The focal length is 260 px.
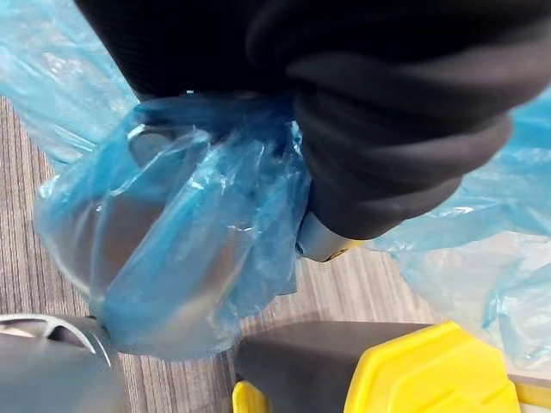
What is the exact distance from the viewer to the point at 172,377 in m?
0.550

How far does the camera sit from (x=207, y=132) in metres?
0.075

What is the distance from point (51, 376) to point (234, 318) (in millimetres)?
55

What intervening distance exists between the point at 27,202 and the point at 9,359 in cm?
59.7

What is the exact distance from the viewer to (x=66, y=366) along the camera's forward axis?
80 mm

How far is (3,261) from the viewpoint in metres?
0.460

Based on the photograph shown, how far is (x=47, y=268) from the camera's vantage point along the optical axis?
49.3 centimetres

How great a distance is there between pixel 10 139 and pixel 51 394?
2.117 ft

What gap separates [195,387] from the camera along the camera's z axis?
567 mm

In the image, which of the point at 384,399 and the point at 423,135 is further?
the point at 384,399

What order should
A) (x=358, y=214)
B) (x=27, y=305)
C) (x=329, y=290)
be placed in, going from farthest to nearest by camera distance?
(x=329, y=290), (x=27, y=305), (x=358, y=214)

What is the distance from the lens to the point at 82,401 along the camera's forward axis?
80 mm

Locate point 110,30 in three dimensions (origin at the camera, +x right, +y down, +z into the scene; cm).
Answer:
(-4.3, -4.6, 6.5)

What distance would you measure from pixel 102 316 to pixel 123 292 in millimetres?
13

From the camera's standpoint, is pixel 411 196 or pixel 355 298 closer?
pixel 411 196

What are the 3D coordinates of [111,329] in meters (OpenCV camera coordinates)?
(-0.059, 0.040, 0.090)

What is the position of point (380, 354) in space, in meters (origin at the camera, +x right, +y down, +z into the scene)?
(0.115, 0.164, 0.303)

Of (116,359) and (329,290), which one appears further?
(329,290)

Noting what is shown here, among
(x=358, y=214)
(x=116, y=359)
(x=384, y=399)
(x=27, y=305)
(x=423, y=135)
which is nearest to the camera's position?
(x=423, y=135)

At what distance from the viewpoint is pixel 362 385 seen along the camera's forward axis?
0.267 meters

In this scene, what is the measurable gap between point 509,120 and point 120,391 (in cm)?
14.2

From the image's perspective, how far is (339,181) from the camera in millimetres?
67

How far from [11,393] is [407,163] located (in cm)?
11.5
